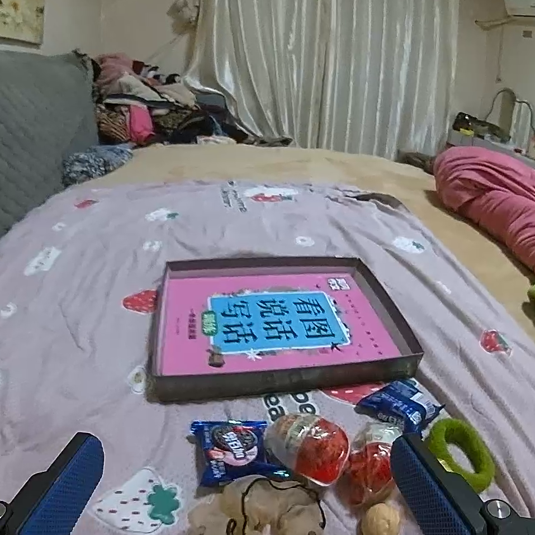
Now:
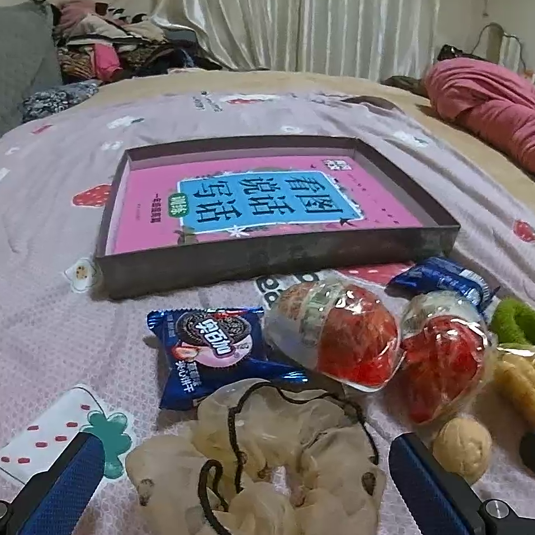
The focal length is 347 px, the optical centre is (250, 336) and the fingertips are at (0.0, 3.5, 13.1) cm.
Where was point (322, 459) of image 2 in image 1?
[291, 522]
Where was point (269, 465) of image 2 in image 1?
[261, 523]
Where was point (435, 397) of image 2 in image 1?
[364, 491]
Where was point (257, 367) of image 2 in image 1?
[259, 467]
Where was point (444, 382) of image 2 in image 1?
[370, 483]
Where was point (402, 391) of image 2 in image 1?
[347, 485]
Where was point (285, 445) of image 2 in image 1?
[271, 512]
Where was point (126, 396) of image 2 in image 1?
[176, 475]
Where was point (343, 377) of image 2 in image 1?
[309, 476]
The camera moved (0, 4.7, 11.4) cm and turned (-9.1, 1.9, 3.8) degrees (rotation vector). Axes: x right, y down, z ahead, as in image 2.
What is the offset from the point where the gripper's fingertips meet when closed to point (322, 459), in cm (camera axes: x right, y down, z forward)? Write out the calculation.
Same point in image 1: (291, 522)
Lens distortion: too large to triangulate
Depth by eye ≈ 12.3 cm
Right of the camera ≈ 2.7 cm
Down from the camera ≈ 4.7 cm
Offset = (right, down, depth) - fingertips = (2.7, 4.7, 12.3) - (0.0, 3.5, 13.1) = (2.7, 1.2, -0.8) cm
Would closing now pinch that exact spot? maybe
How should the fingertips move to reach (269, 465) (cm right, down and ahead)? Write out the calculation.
Same point in image 1: (261, 523)
Lens distortion: too large to triangulate
Depth by eye ≈ 12.9 cm
Right of the camera ≈ 0.8 cm
Down from the camera ≈ 5.1 cm
Offset = (right, down, depth) - fingertips = (0.8, 5.1, 12.9) - (0.0, 3.5, 13.1) = (0.8, 1.6, -0.2) cm
Would closing now pinch that exact spot? maybe
